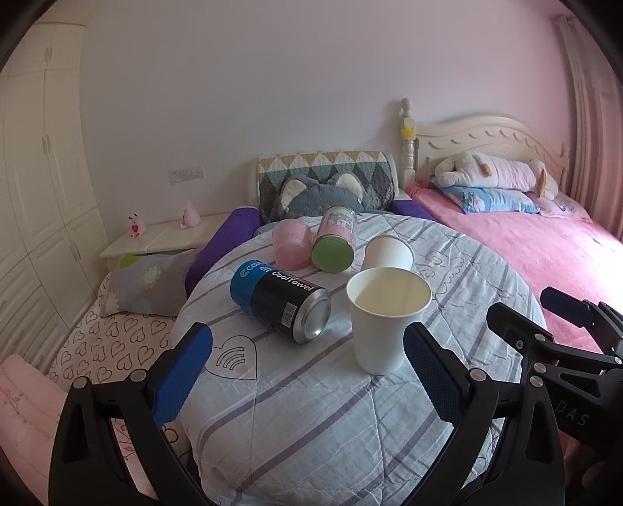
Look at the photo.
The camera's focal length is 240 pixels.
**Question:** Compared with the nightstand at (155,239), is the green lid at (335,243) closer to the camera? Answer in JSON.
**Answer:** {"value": true}

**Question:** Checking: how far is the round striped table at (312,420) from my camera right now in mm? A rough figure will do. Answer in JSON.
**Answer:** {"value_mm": 170}

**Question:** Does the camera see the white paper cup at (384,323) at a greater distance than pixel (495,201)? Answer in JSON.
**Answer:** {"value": false}

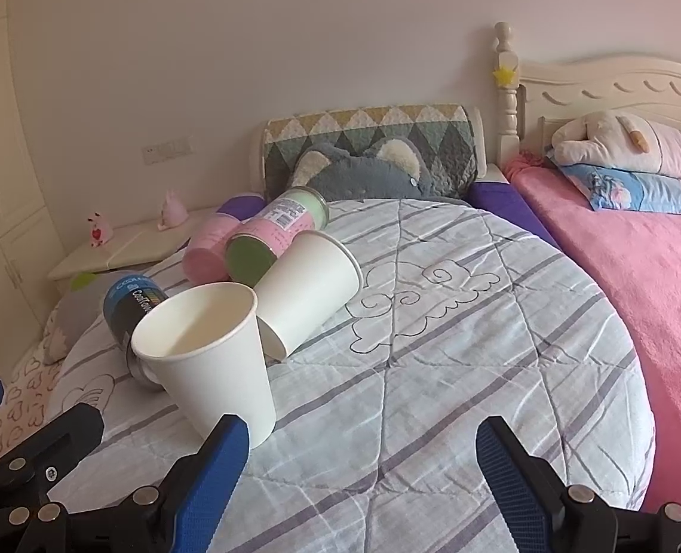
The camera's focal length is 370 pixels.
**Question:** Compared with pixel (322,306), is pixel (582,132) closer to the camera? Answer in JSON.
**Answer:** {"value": false}

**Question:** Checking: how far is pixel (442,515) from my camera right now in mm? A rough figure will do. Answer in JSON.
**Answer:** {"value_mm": 148}

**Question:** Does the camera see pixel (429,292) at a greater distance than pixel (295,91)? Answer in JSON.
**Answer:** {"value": false}

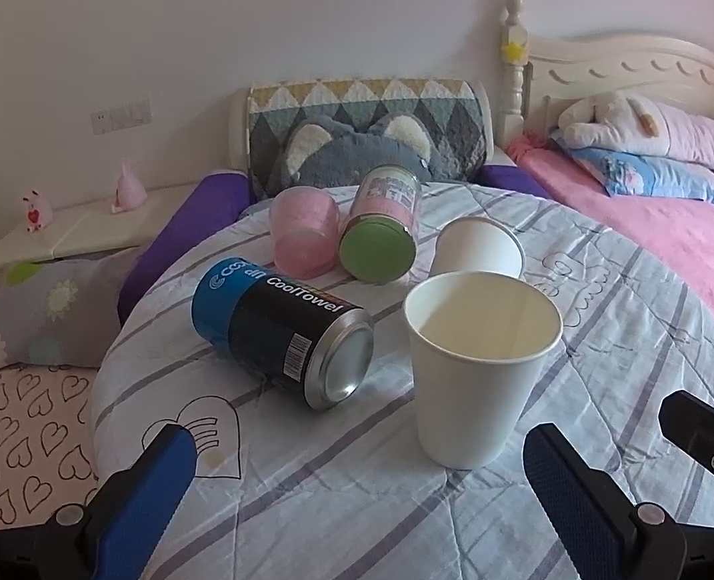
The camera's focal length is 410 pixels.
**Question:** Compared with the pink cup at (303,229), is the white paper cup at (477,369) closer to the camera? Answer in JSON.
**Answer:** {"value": true}

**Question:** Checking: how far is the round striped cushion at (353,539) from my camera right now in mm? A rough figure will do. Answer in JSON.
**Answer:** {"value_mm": 169}

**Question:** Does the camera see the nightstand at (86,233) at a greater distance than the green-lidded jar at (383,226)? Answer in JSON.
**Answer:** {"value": true}

